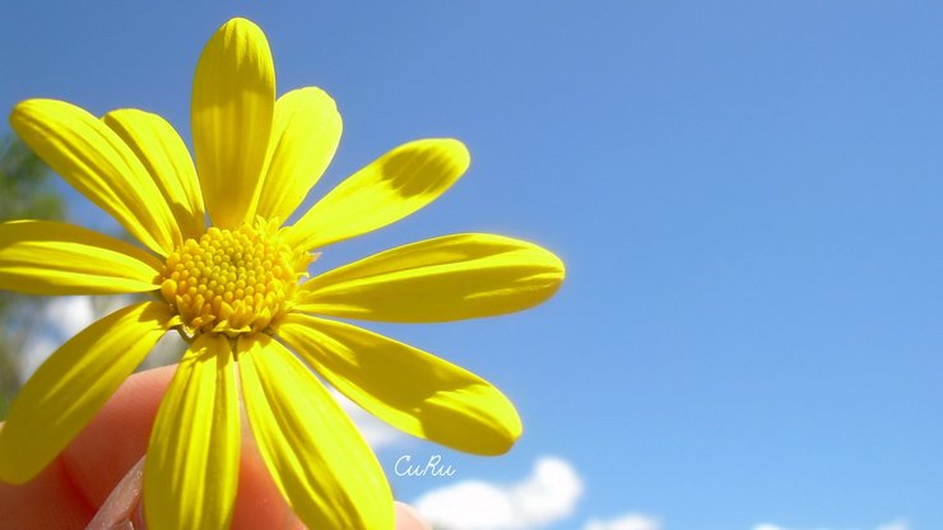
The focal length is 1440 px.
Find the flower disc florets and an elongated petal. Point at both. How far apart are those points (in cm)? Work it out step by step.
Flower disc florets: pixel (232, 279), depth ≈ 11.3 cm
Elongated petal: pixel (437, 280), depth ≈ 11.4 cm
Difference in the image plane ≈ 1.6 cm
Depth difference = 11.4 - 11.3 = 0.1 cm
Distance = √(difference in the image plane² + depth difference²) = √(1.6² + 0.1²) = 1.6 cm
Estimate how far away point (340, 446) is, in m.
0.11
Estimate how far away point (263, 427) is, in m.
0.11
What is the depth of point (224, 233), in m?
0.12
